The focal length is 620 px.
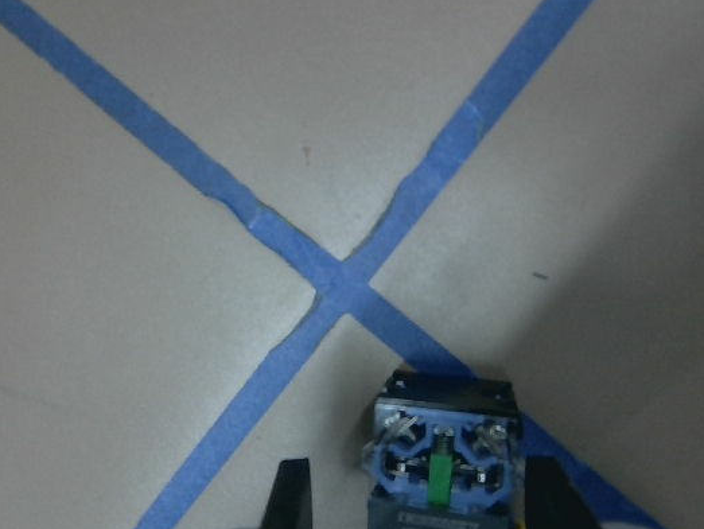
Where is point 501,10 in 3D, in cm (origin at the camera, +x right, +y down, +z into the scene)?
(3.8, -6.5, 15.8)

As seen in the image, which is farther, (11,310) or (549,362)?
(11,310)

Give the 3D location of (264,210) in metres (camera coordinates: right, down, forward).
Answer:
(-0.025, -0.015, 0.178)

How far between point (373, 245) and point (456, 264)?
0.077ft

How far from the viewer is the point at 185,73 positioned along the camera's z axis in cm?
17.9

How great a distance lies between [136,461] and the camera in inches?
7.71

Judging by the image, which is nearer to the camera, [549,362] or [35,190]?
[549,362]

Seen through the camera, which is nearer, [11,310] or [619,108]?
[619,108]

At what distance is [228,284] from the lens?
0.600ft

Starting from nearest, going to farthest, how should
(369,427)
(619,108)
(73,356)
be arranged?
(619,108) < (369,427) < (73,356)

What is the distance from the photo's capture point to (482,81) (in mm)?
161

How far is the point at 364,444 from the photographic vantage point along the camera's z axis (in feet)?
0.584

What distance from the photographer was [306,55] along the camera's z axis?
0.171 meters

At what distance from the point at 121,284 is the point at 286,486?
8.6 centimetres

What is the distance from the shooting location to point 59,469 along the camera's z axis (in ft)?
0.664

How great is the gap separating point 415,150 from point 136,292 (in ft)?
0.307

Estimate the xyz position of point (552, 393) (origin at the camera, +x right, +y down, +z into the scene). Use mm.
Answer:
(53, 34, 164)

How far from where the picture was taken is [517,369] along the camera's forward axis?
16.6 cm

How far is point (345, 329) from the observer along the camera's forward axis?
0.176 metres

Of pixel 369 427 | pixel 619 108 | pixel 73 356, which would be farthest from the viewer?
pixel 73 356

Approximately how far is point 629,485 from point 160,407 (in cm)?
13.5

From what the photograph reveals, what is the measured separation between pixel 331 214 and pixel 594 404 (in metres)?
0.086

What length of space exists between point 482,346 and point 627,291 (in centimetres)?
4.0
